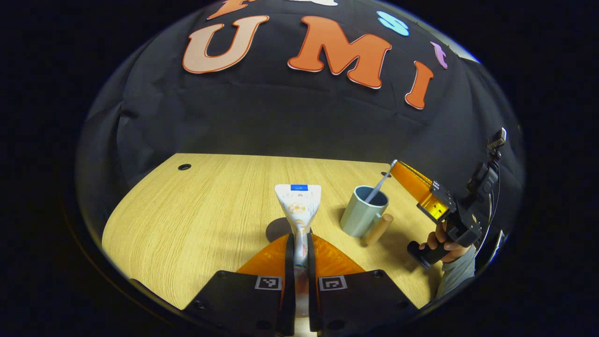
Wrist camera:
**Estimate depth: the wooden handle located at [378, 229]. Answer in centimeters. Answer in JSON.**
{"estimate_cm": 23.7}

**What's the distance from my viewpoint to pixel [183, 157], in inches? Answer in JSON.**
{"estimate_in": 20.7}

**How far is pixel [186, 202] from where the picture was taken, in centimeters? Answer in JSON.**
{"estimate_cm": 32.7}

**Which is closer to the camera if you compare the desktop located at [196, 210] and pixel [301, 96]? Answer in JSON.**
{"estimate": "desktop located at [196, 210]"}

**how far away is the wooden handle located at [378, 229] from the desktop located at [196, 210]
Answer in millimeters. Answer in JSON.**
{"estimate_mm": 424}

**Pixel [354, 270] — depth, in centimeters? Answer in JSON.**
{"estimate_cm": 7.4}

